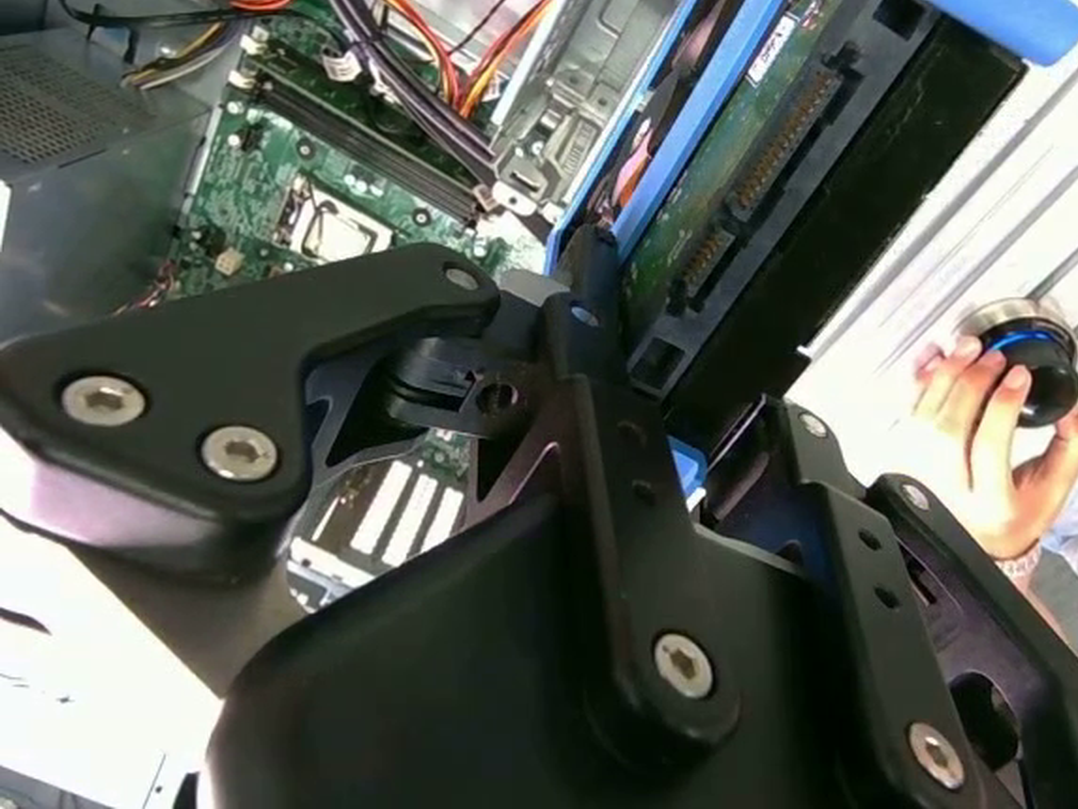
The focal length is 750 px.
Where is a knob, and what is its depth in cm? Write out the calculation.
Pixel: (1026, 330)
Opposite edges: (998, 303), (1068, 412)
Apparent size = sqrt((1068 - 998)^2 + (412 - 303)^2) = 130 px
True size: about 7.4 cm
Distance = focal length * true size / apparent size = 750 * 7.4 / 130 = 42.7 cm
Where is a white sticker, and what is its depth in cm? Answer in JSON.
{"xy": [787, 23], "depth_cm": 12.2}
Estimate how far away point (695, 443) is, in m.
0.133
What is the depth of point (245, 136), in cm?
42.2
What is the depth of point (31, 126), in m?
0.330
